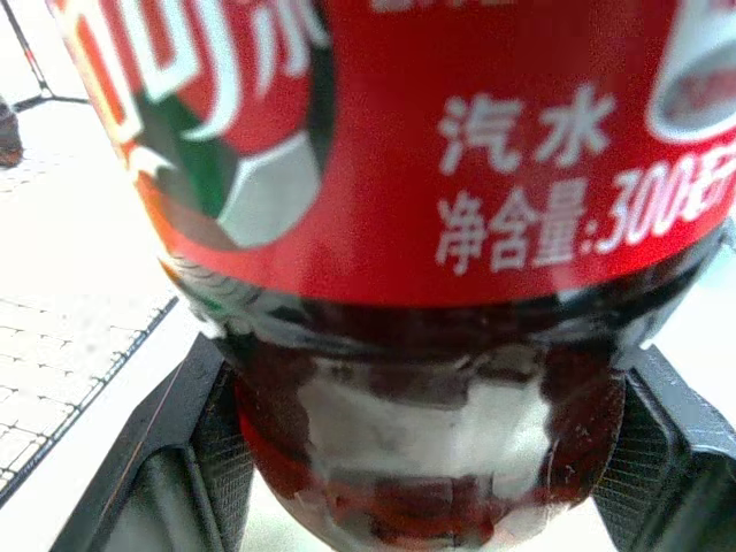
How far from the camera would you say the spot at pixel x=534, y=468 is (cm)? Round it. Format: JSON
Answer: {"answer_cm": 6}
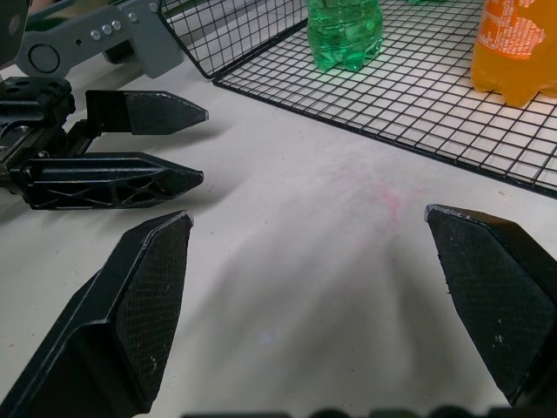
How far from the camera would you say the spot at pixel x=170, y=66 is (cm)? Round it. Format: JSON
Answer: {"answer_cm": 36}
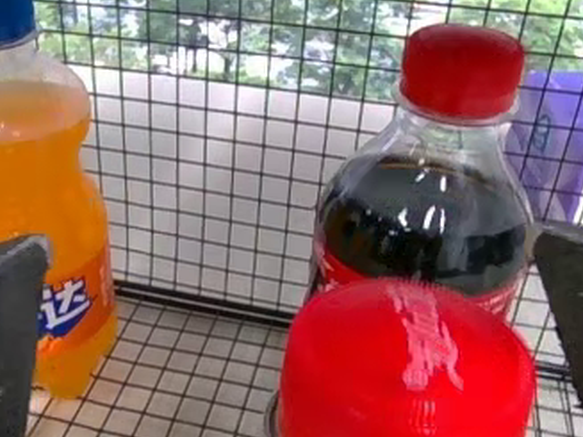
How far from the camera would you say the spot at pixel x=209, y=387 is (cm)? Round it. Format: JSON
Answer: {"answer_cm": 29}
